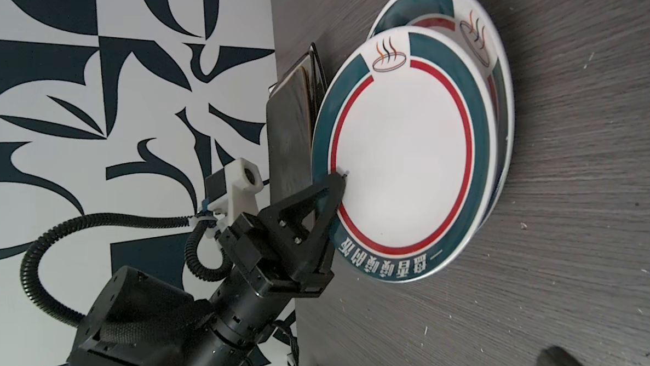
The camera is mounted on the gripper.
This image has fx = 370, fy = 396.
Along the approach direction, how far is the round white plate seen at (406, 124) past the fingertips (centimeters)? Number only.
21.7
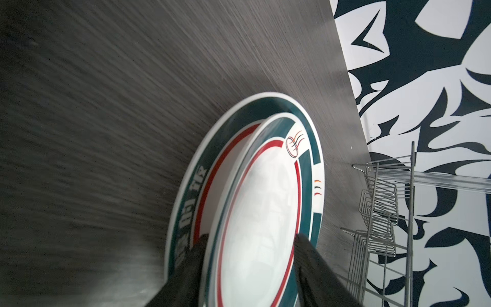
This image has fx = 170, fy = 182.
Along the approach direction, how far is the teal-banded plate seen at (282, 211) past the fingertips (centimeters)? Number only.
6.5
